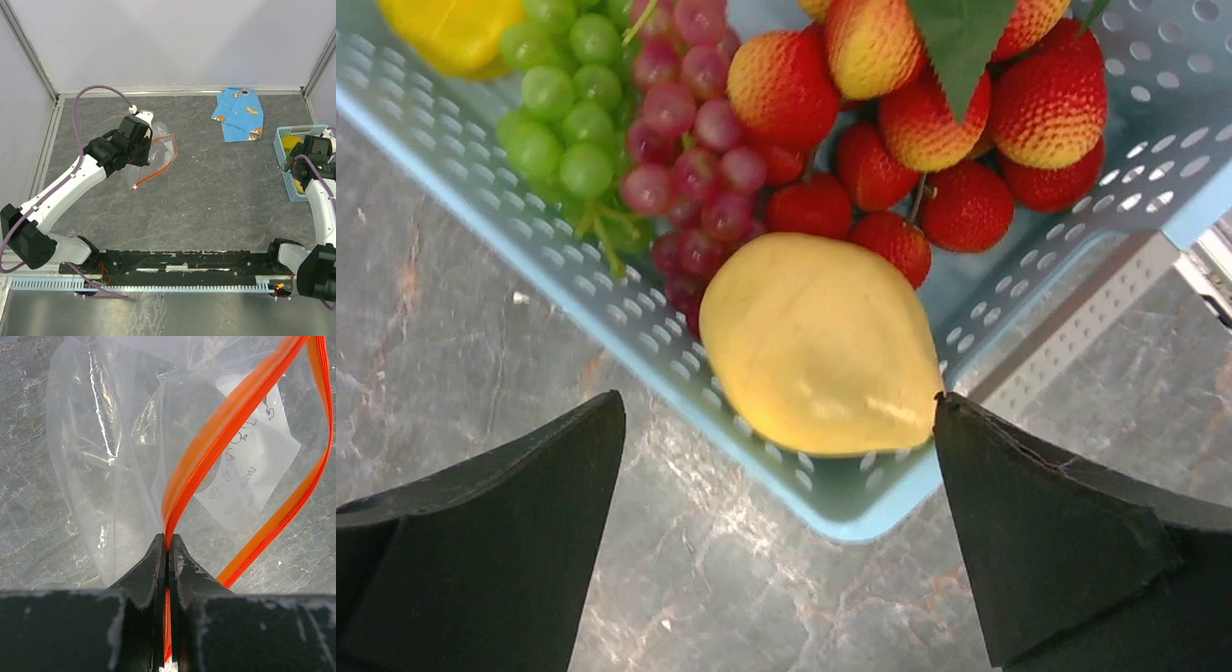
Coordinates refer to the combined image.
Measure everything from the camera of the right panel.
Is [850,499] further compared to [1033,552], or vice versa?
[850,499]

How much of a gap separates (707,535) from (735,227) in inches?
6.36

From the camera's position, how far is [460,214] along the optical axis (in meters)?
0.175

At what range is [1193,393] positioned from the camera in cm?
25.7

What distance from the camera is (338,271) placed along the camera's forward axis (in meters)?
0.267

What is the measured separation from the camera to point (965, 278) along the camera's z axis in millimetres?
249

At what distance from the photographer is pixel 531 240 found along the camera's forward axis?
184 mm

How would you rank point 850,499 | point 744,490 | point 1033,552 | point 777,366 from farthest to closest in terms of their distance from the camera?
point 744,490
point 850,499
point 777,366
point 1033,552

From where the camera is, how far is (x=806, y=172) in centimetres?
21.7

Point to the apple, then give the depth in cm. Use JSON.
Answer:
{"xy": [819, 343], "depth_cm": 16.4}

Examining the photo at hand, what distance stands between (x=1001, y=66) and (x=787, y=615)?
0.268 metres

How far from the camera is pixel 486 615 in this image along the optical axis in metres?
0.081

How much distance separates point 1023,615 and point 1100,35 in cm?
20.7

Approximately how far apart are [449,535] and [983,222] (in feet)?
0.665

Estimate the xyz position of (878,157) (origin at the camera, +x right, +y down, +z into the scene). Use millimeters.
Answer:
(36, -69, 207)

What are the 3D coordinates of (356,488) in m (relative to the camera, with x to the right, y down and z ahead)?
(-0.225, 0.079, 0.285)

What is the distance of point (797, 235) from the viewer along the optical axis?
18.2 centimetres

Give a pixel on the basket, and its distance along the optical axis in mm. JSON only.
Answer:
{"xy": [462, 141], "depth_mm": 207}

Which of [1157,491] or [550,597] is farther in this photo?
[550,597]
